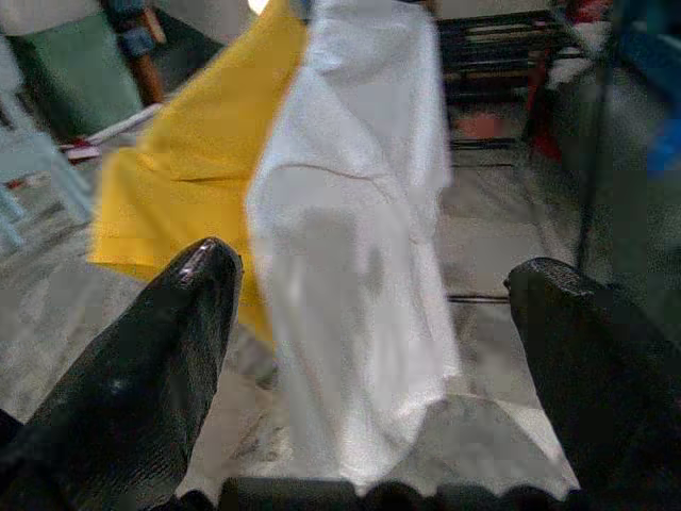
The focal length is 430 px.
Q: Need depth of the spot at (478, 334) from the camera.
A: 963mm.
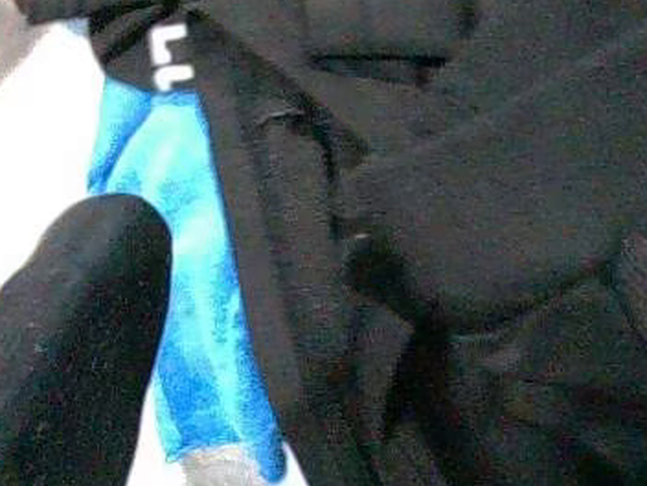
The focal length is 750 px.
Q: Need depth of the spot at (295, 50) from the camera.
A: 182mm.
